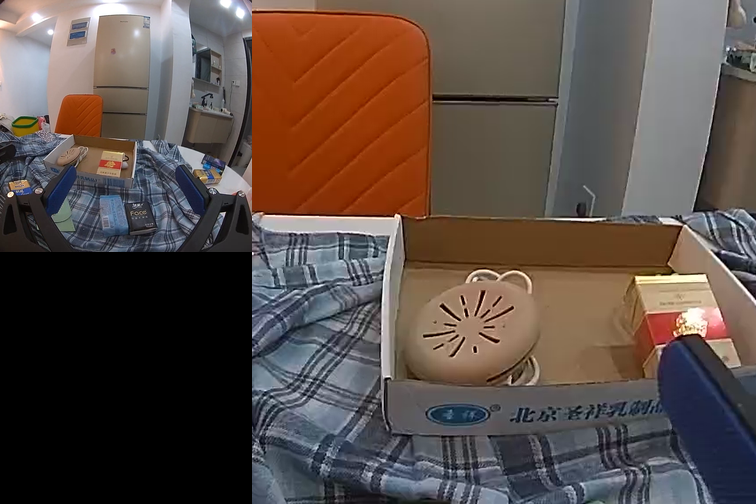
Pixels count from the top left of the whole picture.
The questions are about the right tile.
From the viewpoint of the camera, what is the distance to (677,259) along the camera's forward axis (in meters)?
0.44

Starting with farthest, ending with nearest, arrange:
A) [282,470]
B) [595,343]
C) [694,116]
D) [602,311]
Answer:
1. [694,116]
2. [602,311]
3. [595,343]
4. [282,470]

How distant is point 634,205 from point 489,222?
1.06 meters

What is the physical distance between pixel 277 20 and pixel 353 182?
0.24 meters

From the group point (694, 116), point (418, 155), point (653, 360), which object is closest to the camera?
point (653, 360)

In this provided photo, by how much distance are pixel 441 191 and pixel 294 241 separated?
765mm

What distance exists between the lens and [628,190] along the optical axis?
1.39 meters

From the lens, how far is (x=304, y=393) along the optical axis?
0.28 metres

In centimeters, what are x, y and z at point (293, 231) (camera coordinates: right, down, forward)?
(-18.7, -1.5, 45.9)

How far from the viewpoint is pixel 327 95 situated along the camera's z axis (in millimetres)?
634

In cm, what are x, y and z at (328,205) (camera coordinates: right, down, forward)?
(-22.3, -5.8, 66.6)

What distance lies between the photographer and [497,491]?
0.22m

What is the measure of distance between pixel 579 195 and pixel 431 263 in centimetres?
127.8

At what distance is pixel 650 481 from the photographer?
0.829 feet

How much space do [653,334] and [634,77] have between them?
44.32 inches

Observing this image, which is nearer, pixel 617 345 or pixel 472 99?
pixel 617 345

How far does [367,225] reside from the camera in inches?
19.35

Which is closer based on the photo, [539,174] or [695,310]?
[695,310]

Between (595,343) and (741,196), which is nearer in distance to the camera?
(595,343)

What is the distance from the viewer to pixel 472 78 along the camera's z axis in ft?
3.52

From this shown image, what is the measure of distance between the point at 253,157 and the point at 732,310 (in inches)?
23.26

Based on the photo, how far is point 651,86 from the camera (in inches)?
49.82

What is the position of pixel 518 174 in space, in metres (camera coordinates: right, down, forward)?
(0.033, -0.173, 1.203)
